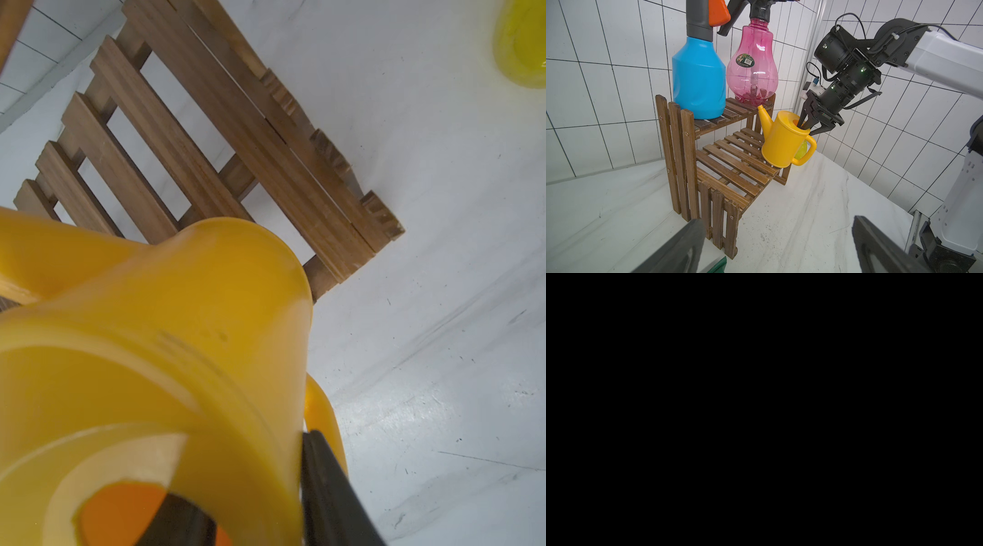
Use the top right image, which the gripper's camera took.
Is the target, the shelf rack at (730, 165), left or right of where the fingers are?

left

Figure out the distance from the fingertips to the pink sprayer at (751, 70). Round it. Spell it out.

thirty-three centimetres

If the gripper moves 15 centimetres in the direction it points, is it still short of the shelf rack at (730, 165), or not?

yes

